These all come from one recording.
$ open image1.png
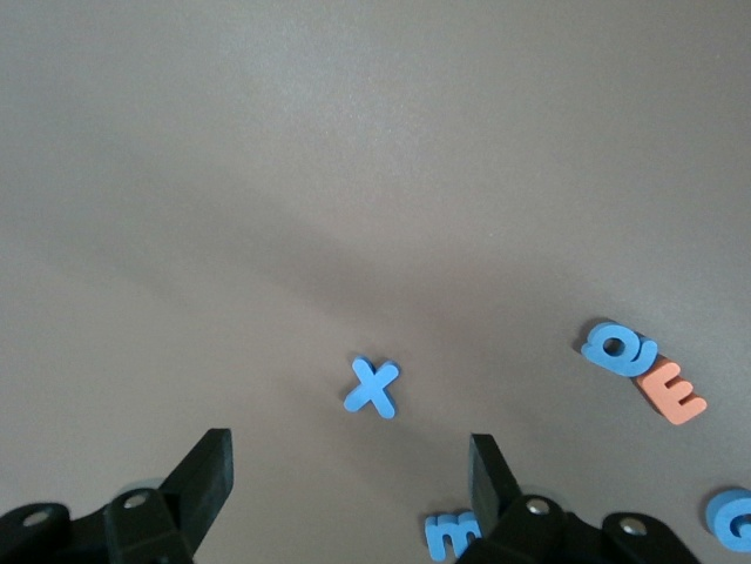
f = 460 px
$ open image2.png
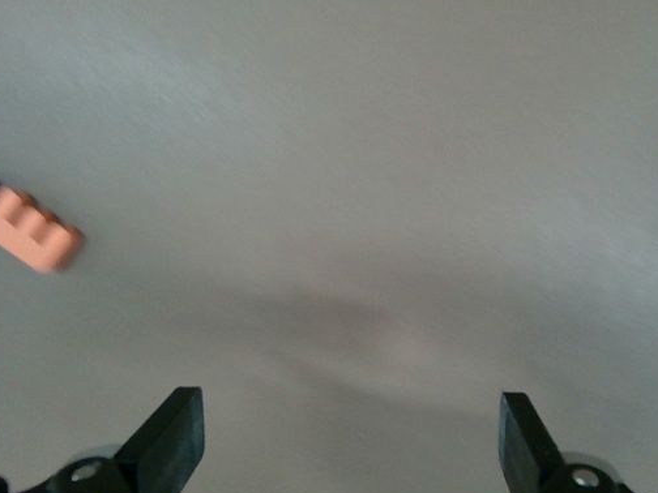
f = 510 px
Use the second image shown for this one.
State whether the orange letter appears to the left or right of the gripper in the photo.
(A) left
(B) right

A

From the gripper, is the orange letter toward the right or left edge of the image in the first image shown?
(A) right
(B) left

A

